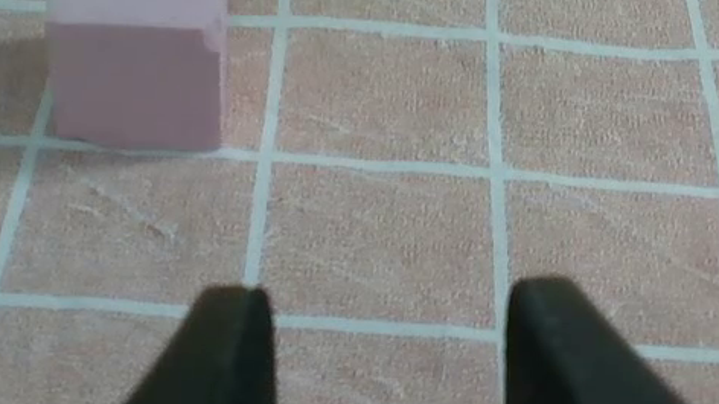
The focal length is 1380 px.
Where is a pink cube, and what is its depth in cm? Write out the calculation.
Position in the image: (137, 5)
Endpoints: (47, 33), (226, 33)
Apparent span = 226 - 47 = 179 px
True span ~ 3.4 cm
Distance from the camera = focal length * true span / apparent span = 1380 * 3.4 / 179 = 26.2 cm
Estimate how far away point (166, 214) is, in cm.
27.6
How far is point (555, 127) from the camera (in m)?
0.30
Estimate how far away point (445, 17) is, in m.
0.32
